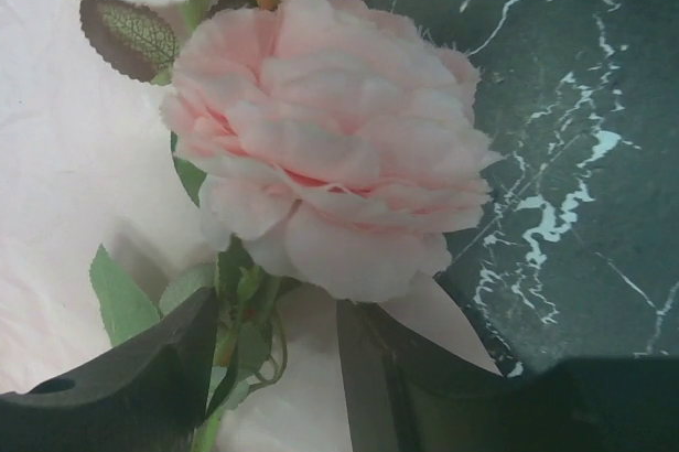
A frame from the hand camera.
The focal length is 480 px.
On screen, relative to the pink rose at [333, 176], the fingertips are lower.
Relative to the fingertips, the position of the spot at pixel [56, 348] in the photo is lower.
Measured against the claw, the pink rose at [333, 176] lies right.
